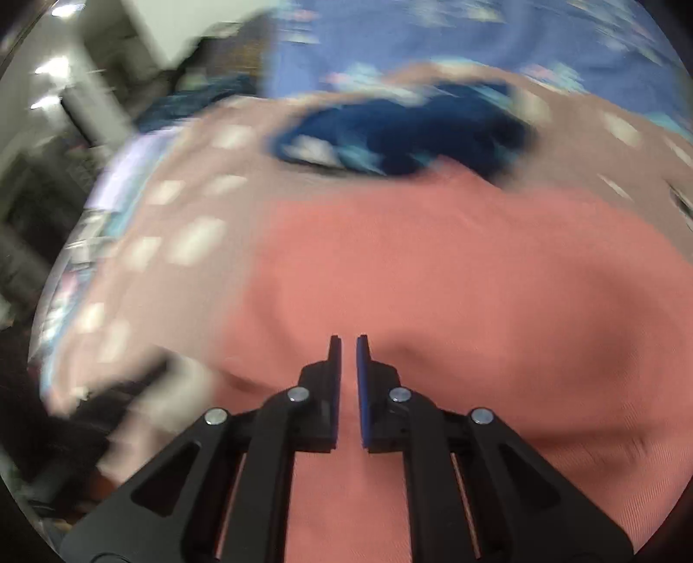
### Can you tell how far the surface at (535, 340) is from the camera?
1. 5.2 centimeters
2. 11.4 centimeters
2

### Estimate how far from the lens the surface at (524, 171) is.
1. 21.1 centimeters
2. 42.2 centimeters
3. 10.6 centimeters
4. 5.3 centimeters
1

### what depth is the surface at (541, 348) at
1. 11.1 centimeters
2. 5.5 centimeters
1

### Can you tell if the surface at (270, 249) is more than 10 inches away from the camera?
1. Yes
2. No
2

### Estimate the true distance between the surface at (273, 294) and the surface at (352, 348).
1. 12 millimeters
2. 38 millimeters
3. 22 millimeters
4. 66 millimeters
4

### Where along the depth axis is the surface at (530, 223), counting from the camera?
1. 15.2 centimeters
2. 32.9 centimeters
1

